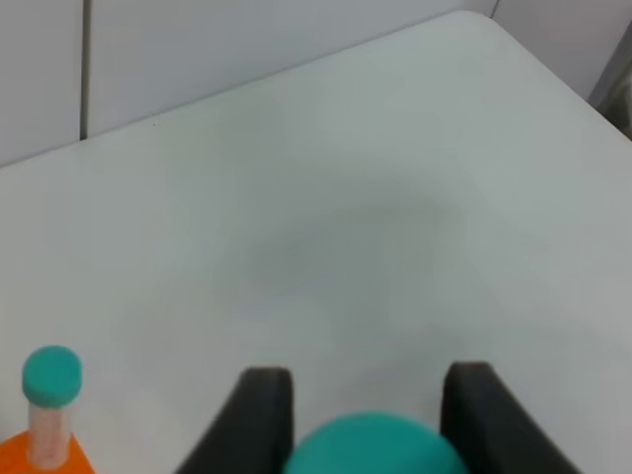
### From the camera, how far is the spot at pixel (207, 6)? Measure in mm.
557 millimetres

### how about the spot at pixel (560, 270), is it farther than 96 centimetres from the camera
nope

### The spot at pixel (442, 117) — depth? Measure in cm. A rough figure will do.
68 centimetres

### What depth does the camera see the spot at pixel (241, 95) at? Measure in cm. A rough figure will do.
64 centimetres

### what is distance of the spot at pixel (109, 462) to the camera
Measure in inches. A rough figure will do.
18 inches

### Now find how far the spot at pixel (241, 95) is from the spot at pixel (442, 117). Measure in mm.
150 millimetres

